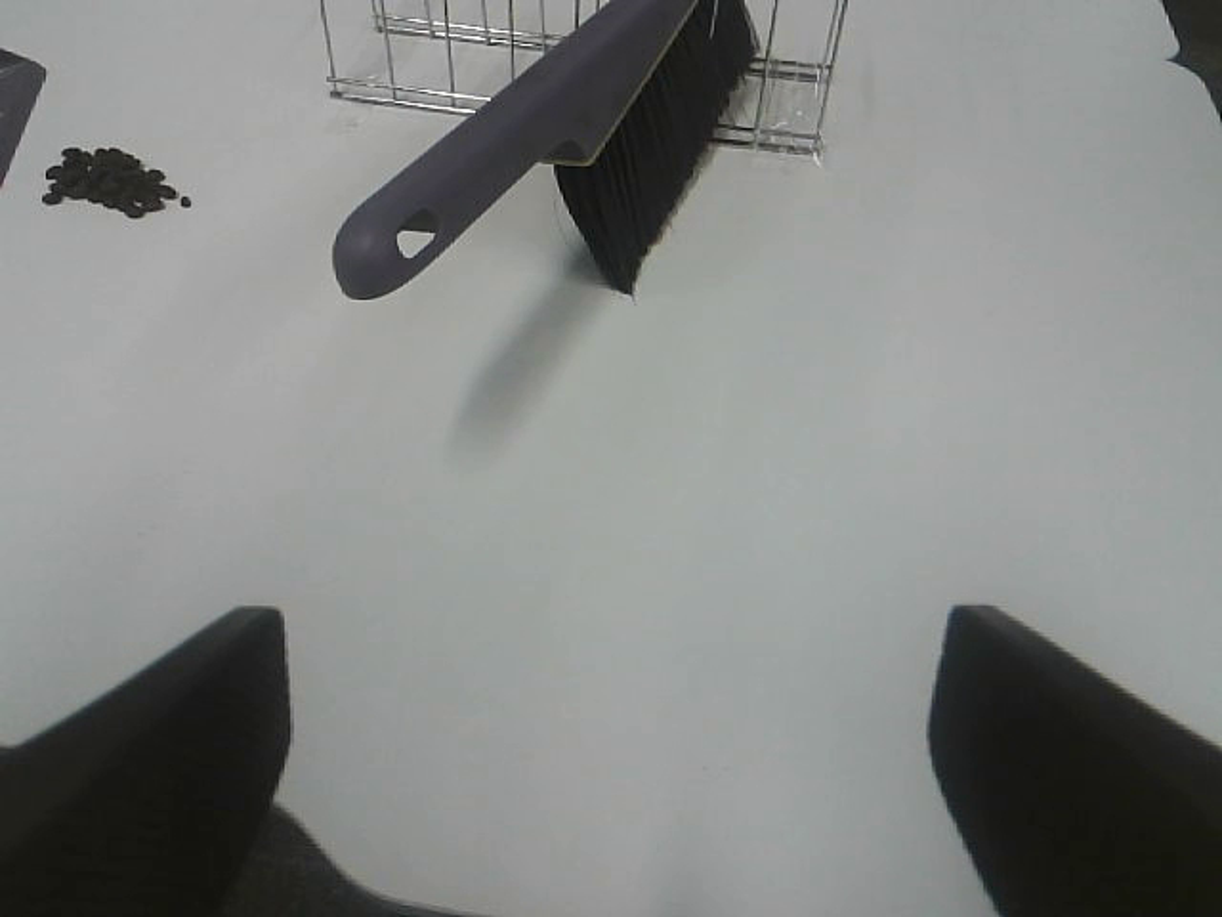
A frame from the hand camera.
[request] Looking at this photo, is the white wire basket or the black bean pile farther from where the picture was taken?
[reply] The white wire basket.
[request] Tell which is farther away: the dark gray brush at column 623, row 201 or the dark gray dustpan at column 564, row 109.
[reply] The dark gray brush.
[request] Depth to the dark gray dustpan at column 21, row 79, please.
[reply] About 579 mm.
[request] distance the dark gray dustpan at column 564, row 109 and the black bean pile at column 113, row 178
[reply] About 276 mm.
